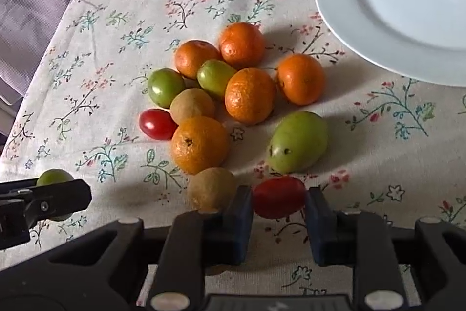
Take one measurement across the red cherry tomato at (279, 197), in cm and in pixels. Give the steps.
Physical span ≈ 1.6 cm
Opposite edges: (276, 177), (283, 217)
Span in pixels = sqrt((283 - 276)^2 + (217 - 177)^2) = 41 px
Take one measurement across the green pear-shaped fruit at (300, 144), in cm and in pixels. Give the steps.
Physical span ≈ 2.8 cm
Opposite edges: (274, 131), (322, 155)
Span in pixels = sqrt((322 - 274)^2 + (155 - 131)^2) = 54 px
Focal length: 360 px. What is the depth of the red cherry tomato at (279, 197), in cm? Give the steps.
Depth = focal length * physical span / span in pixels = 360 * 1.6 / 41 = 14.0 cm
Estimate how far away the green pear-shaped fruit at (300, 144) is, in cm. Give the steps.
Depth = focal length * physical span / span in pixels = 360 * 2.8 / 54 = 18.7 cm
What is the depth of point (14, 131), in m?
0.30
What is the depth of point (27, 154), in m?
0.28
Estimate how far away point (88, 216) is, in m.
0.22
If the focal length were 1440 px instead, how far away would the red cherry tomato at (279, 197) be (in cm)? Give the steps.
Depth = focal length * physical span / span in pixels = 1440 * 1.6 / 41 = 56.2 cm
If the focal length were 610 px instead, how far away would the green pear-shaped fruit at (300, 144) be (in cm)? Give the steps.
Depth = focal length * physical span / span in pixels = 610 * 2.8 / 54 = 31.6 cm
